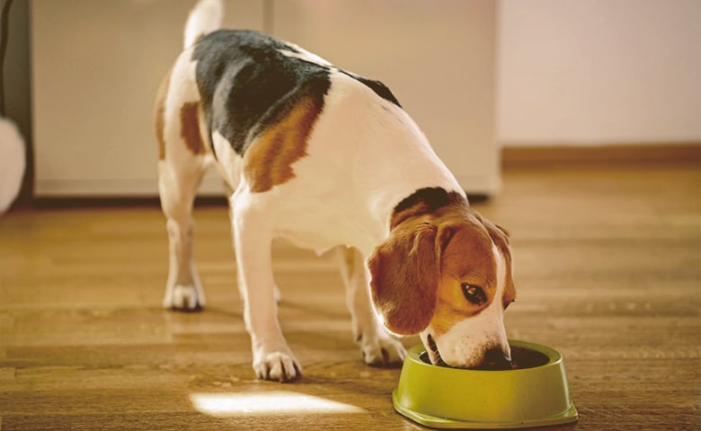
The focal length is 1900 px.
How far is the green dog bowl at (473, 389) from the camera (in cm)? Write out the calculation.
Opposite edges: (392, 391), (568, 381)
True size ≈ 20.7 cm
Apparent size = √((568 − 392)² + (391 − 381)²) = 176 px
Distance = focal length × true size ÷ apparent size = 1900 × 20.7 ÷ 176 = 223.5 cm
